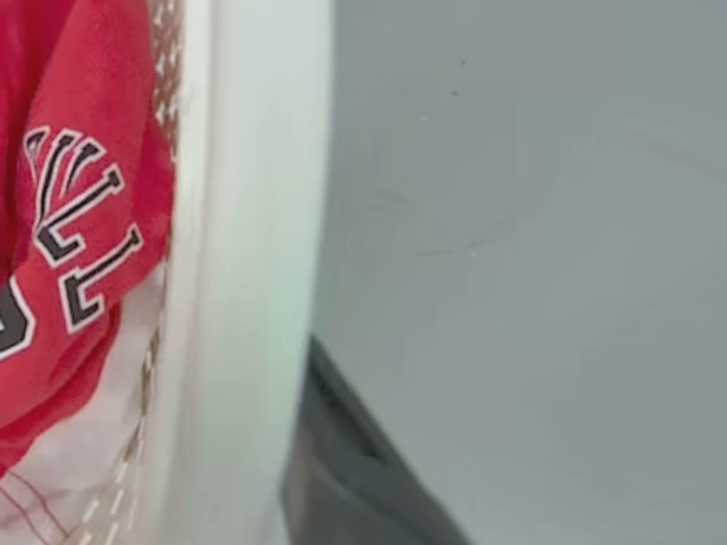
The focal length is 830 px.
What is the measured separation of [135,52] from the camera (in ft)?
0.63

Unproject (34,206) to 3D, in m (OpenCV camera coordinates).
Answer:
(-0.073, -0.016, 0.177)

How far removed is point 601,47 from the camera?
27.1cm

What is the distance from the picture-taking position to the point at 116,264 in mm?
182

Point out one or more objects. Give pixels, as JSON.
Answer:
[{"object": "handle", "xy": [244, 207]}]

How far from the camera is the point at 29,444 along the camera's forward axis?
7.54 inches

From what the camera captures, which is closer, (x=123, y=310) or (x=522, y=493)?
(x=123, y=310)

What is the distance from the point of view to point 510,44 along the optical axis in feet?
0.87

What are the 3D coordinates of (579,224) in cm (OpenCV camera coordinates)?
(5.9, -1.4, 27.5)

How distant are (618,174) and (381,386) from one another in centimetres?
9.1

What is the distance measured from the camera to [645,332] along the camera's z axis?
0.922 feet

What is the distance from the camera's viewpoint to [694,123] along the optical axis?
27.7 centimetres

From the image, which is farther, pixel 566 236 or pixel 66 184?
pixel 566 236

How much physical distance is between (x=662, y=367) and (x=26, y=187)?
0.643 ft

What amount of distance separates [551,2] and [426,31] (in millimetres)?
35

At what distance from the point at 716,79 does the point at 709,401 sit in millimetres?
93

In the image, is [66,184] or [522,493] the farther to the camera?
[522,493]

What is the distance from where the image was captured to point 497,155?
0.27m
